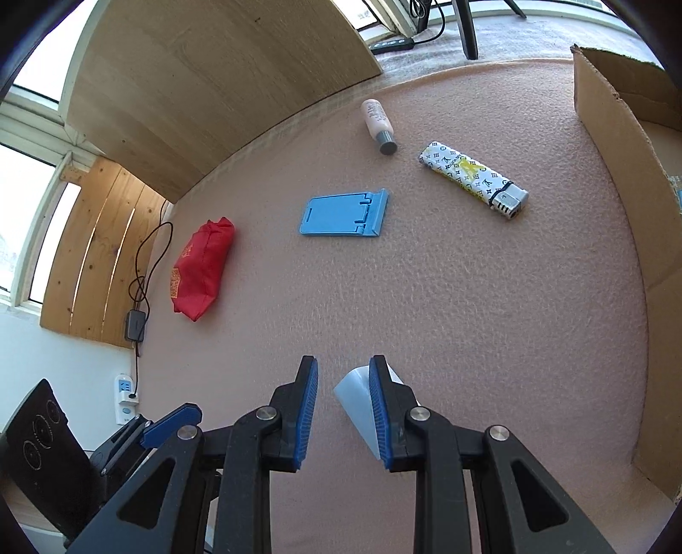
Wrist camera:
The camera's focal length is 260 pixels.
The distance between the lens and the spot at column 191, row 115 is 30.0 cm.
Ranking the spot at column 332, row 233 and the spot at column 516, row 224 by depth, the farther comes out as the spot at column 332, row 233.
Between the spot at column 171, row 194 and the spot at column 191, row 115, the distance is 25.2 cm.
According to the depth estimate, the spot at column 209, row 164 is 40.7 cm from the camera.
